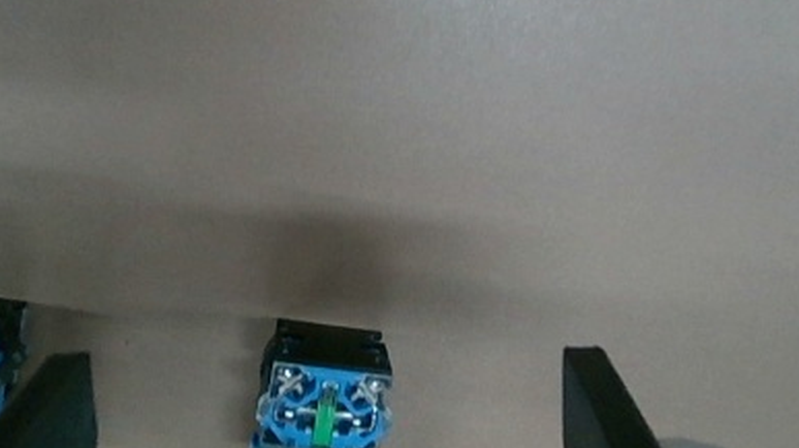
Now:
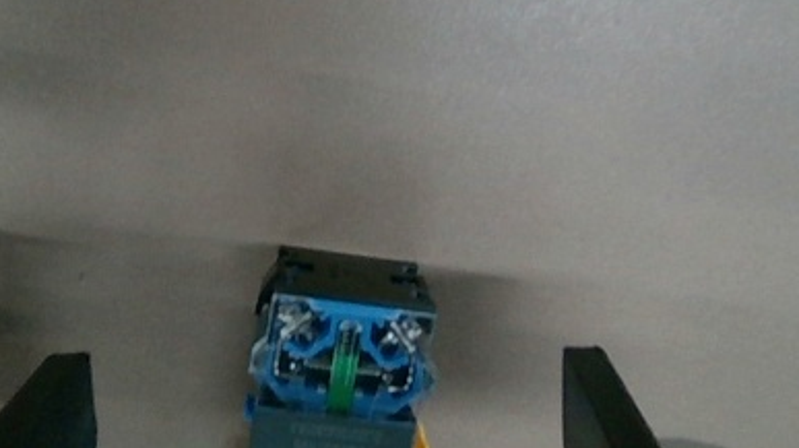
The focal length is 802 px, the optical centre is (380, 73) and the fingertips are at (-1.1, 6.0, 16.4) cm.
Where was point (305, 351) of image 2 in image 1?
[297, 402]
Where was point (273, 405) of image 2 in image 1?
[273, 442]
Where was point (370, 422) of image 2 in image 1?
out of view
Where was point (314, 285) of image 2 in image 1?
[304, 354]
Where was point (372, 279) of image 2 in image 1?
[347, 348]
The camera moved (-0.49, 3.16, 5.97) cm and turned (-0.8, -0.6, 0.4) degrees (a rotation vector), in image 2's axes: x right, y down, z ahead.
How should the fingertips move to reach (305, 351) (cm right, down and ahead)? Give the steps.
Match in image 1: (297, 402)
Lens distortion: small
With the camera's turn undone = (297, 402) rotated by (0.8, 0.6, -0.4) degrees = (308, 389)
Parallax in y = 389 - 351 = 38 px
Pixels from centre = 389 - 73 = 316 px
Depth = (focal length × move down - pixels from centre × move ahead) / parallax = (802 × 3.16 - 316 × 5.97) / 38 = (2534.32 - 1886.52) / 38 = 647.8 / 38 = 17.0 cm
Right of the camera = (x - centre x) × depth / focal length = (305 - 380) × 17.0 / 802 = -1.6 cm
Down from the camera = (y - centre y) × depth / focal length = (351 - 73) × 17.0 / 802 = 5.9 cm
From the fingertips = (right, down, depth) - fingertips = (-1.6, 5.9, 17.0) - (-1.1, 6.0, 16.4) = (-0.5, -0.1, 0.6) cm
Would closing now pinch that exact spot? yes
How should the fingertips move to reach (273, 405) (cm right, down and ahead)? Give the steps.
Match in image 1: (273, 442)
Lens distortion: small
With the camera's turn undone = (273, 442) rotated by (0.8, 0.6, -0.4) degrees = (285, 429)
Parallax in y = 429 - 405 = 24 px
Pixels from centre = 429 - 73 = 356 px
Depth = (focal length × move down - pixels from centre × move ahead) / parallax = (802 × 3.16 - 356 × 5.97) / 24 = (2534.32 - 2125.32) / 24 = 409 / 24 = 17.0 cm
Right of the camera = (x - centre x) × depth / focal length = (273 - 380) × 17.0 / 802 = -2.3 cm
Down from the camera = (y - centre y) × depth / focal length = (405 - 73) × 17.0 / 802 = 7.0 cm
From the fingertips = (right, down, depth) - fingertips = (-2.3, 7.0, 17.0) - (-1.1, 6.0, 16.4) = (-1.2, 1.0, 0.6) cm
Would closing now pinch that exact spot? maybe
